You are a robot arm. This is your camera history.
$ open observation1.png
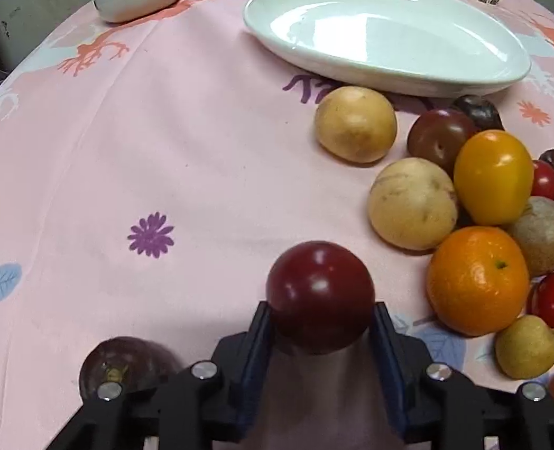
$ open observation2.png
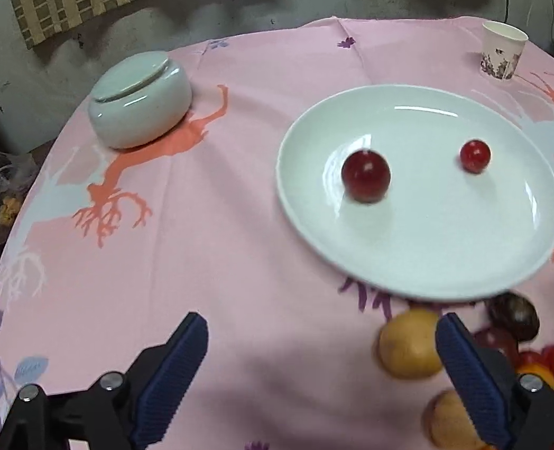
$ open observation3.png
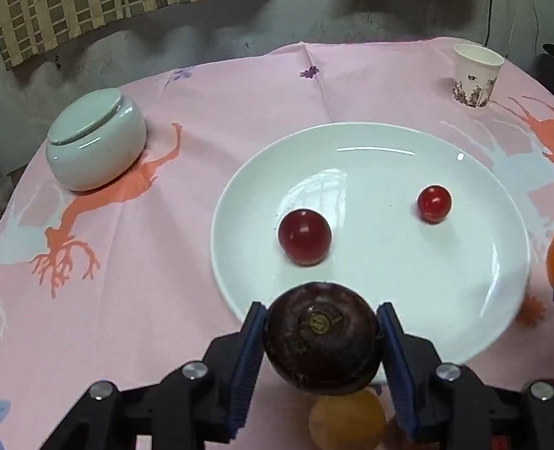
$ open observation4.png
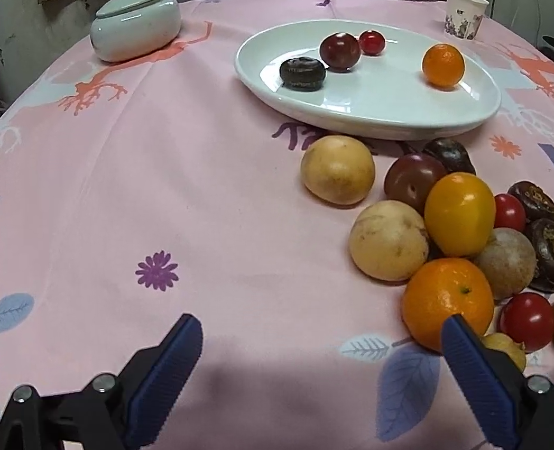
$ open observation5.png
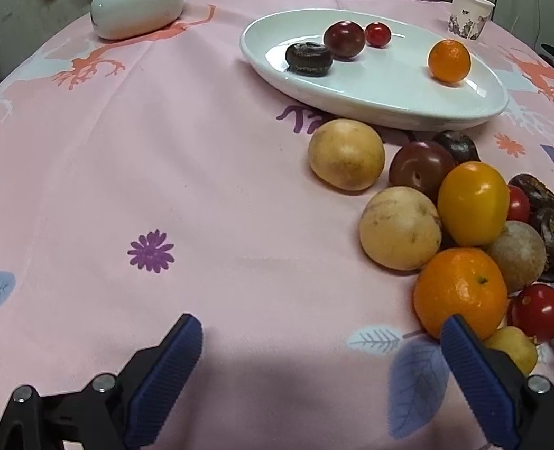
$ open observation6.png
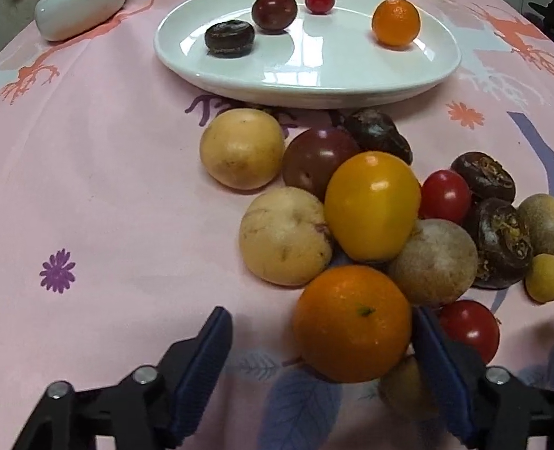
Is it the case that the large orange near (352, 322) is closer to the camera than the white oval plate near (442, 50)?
yes
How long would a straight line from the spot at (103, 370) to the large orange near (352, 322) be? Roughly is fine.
4 inches
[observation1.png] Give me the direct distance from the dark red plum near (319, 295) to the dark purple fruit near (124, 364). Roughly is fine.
3 inches
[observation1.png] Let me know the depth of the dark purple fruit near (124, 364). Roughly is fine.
4 inches
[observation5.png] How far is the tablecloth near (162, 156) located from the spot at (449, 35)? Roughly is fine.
19 inches
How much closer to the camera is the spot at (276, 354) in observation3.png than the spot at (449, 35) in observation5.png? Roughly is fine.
12 inches
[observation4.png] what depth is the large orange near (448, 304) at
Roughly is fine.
5 inches
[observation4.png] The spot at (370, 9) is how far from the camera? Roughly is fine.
18 inches
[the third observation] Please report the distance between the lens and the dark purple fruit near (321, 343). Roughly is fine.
4 inches
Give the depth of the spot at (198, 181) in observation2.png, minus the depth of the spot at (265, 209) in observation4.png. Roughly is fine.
4 inches
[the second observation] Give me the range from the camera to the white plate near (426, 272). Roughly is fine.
8 inches
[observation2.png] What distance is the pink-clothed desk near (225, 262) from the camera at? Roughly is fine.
10 inches
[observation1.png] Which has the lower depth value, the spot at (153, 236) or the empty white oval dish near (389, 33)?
the spot at (153, 236)
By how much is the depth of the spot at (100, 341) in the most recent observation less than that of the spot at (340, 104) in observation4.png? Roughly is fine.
5 inches
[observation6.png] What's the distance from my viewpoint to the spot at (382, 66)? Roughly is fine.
9 inches
